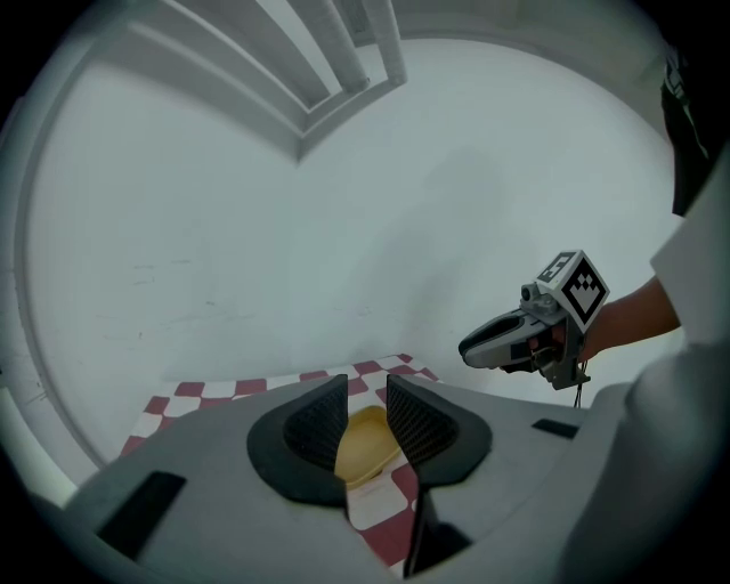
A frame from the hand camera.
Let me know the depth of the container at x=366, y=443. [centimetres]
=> 27.7cm
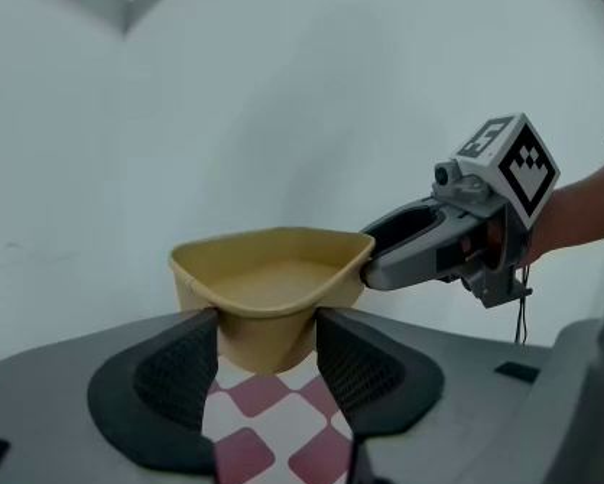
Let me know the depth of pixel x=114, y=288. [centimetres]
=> 61.3cm
